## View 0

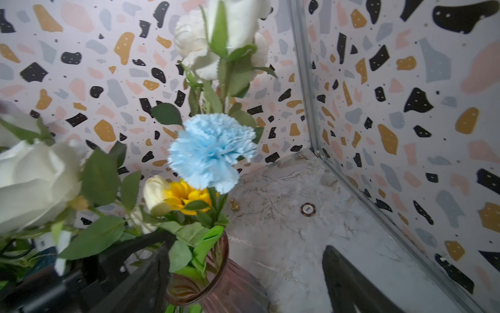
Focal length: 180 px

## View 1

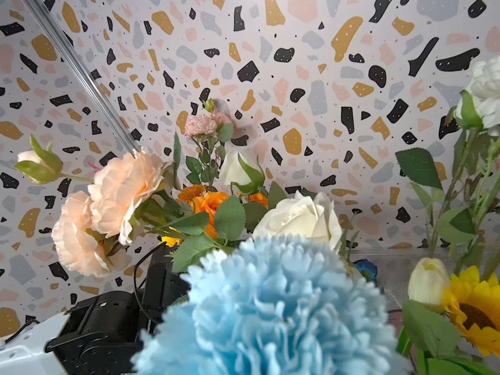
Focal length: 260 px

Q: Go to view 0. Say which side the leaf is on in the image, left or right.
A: left
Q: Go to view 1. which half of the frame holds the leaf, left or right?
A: right
